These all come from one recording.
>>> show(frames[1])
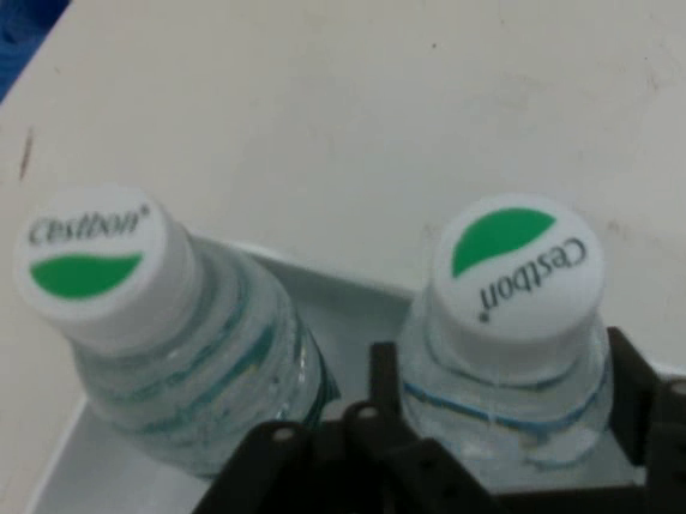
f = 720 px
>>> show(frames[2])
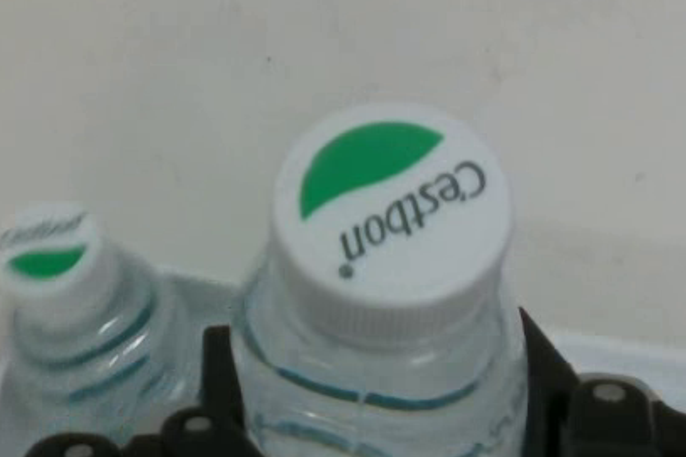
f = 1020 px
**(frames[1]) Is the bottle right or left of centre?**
left

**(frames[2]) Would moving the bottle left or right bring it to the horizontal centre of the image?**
right

